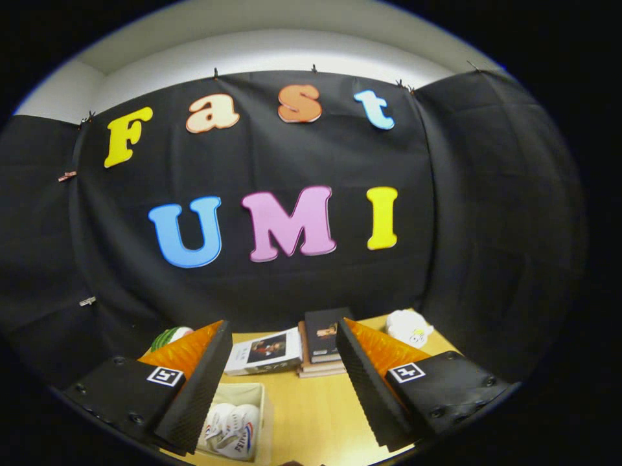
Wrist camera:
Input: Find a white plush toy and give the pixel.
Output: x=407, y=329
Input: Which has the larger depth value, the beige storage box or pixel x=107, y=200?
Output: Pixel x=107, y=200
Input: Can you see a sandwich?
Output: No
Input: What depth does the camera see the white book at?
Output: 21.0 inches
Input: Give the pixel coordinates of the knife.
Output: Not found
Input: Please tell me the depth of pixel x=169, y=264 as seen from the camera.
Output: 29.6 inches
